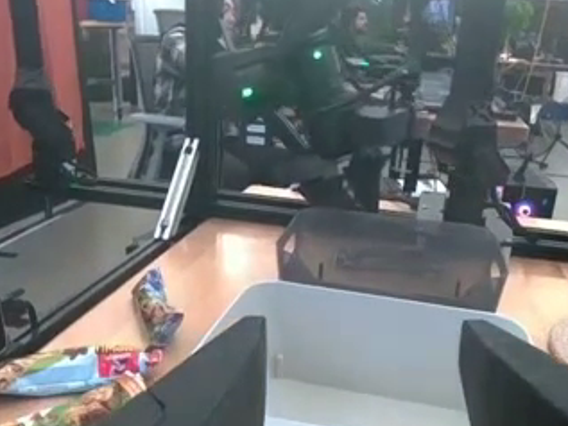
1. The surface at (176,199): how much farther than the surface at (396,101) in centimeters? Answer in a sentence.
Depth-wise, the surface at (176,199) exceeds the surface at (396,101) by 13.0 centimeters.
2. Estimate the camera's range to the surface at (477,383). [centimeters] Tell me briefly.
The surface at (477,383) is at a depth of 9.2 centimeters.
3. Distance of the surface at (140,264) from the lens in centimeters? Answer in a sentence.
Seen from the camera, the surface at (140,264) lies at a depth of 64.4 centimeters.
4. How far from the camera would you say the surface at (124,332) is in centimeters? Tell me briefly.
The scene depth at the surface at (124,332) is 50.6 centimeters.
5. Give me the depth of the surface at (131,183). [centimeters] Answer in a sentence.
Seen from the camera, the surface at (131,183) lies at a depth of 84.5 centimeters.
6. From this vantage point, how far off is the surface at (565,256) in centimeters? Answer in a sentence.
The camera's distance to the surface at (565,256) comes out to 71.5 centimeters.
